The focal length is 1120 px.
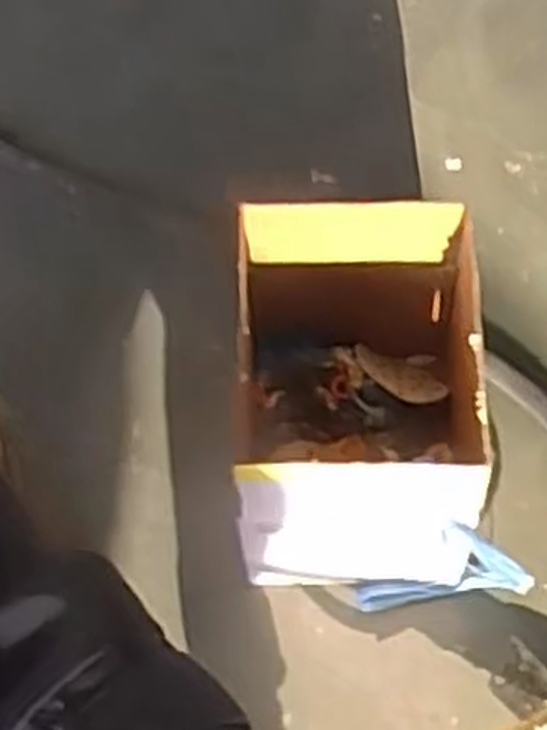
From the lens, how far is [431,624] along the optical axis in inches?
54.33

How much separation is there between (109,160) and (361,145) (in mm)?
416

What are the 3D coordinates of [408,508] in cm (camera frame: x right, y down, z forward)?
(14.5, 15.4, 118.6)

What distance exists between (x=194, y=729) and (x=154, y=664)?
0.03 metres

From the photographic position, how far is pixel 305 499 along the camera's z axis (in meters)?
1.20

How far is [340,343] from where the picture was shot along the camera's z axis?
4.935ft

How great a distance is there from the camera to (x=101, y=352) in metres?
1.84

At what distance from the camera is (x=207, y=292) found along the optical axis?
1794 mm

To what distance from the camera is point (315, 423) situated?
1464 mm

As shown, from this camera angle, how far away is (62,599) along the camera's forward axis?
37.4cm

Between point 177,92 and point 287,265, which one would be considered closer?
point 287,265

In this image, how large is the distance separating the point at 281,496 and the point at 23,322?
0.85 meters

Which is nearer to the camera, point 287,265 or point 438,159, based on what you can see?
point 287,265

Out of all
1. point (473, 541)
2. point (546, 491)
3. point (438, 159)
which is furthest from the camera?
point (438, 159)

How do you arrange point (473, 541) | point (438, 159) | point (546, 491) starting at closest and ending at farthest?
point (473, 541)
point (546, 491)
point (438, 159)

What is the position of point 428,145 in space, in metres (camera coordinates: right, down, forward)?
(0.246, -0.346, 1.769)

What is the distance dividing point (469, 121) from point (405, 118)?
0.362 ft

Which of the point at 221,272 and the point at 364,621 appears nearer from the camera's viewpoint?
the point at 364,621

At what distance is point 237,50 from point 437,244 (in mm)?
592

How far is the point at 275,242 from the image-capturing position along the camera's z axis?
133.5 centimetres

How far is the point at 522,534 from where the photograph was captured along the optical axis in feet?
4.71

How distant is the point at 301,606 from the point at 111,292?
67.3cm

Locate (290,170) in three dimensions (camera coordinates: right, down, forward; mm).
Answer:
(29, -306, 1773)
